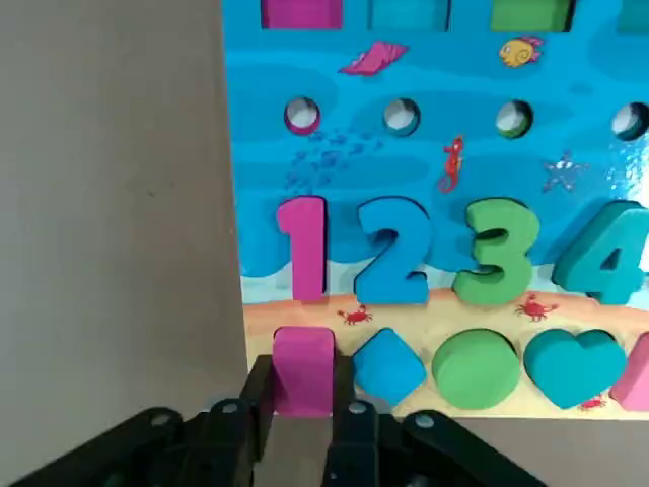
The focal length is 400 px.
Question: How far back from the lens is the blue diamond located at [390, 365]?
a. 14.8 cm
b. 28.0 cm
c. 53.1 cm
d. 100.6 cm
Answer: a.

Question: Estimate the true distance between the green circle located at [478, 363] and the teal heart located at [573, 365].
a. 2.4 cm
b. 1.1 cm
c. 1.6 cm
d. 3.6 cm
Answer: d.

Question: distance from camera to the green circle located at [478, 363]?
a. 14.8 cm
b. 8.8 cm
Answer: a.

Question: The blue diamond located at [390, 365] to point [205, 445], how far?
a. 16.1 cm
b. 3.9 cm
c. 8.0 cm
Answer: c.

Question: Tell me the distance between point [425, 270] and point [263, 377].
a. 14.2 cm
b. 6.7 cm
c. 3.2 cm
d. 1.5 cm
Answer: b.

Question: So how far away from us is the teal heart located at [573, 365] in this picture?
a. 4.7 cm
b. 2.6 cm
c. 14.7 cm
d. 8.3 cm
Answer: c.

